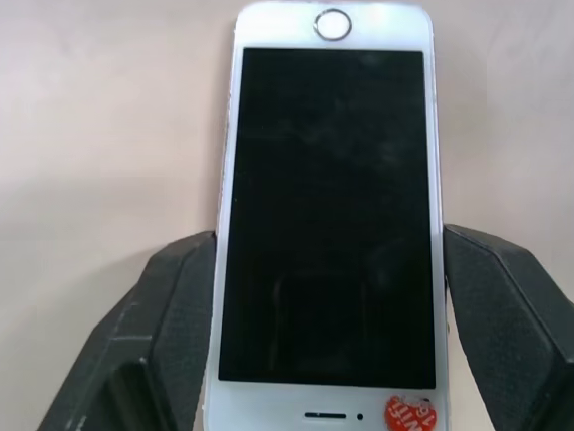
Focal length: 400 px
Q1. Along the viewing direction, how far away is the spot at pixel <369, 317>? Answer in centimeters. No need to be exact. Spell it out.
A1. ten centimetres

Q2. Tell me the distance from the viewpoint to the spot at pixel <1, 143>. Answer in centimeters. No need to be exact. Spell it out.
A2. eleven centimetres

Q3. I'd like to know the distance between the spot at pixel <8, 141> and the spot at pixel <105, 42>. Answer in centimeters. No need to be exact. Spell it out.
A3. four centimetres

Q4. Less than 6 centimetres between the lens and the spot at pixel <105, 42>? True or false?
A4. false

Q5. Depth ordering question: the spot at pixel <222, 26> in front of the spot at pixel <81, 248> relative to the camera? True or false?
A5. false

